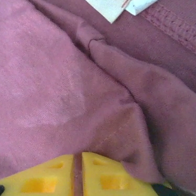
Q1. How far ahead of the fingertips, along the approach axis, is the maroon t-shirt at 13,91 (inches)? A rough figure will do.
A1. 1 in along the approach axis.

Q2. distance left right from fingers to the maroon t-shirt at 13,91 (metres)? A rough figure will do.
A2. Approximately 0.03 m to the left.

